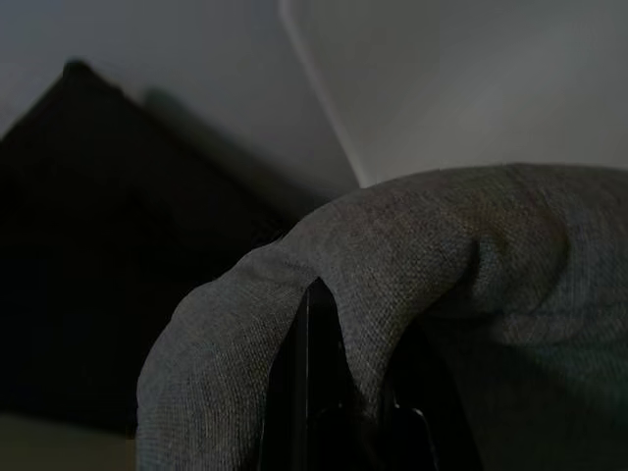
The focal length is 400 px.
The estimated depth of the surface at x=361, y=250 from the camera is 3.3 in.
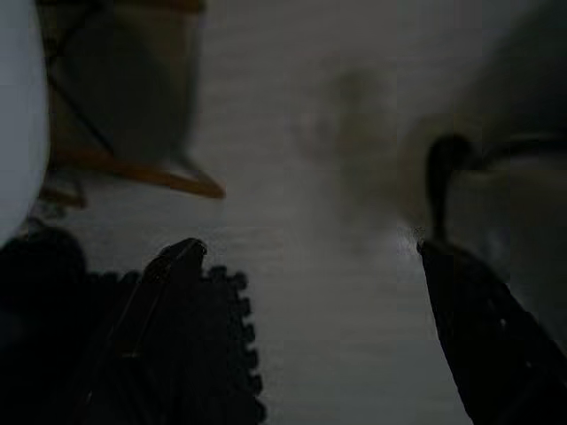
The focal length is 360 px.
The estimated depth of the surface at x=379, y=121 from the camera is 24.7 in.
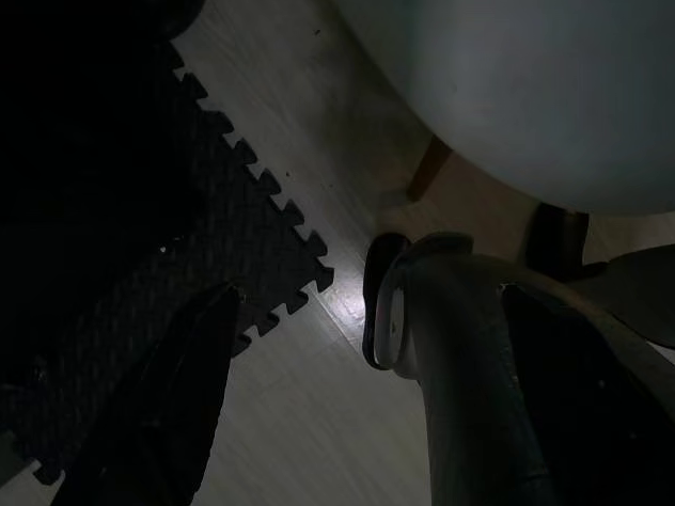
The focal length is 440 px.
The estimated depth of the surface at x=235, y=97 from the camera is 25.1 in.
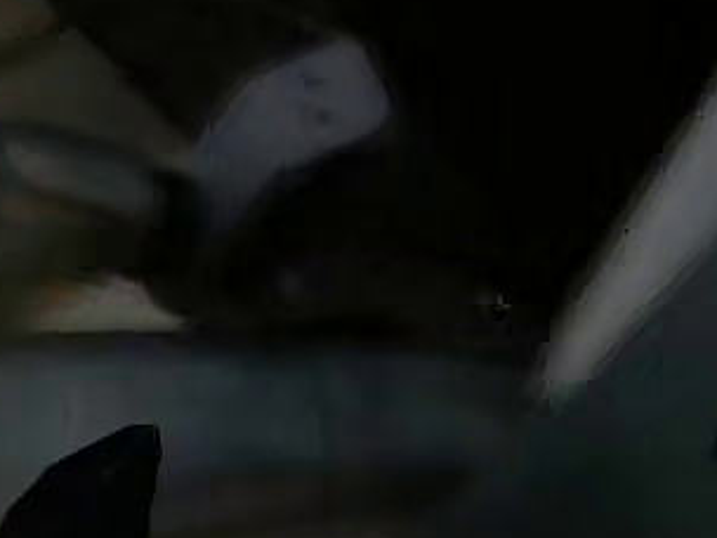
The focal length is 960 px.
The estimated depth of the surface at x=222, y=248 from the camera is 14.9 in.
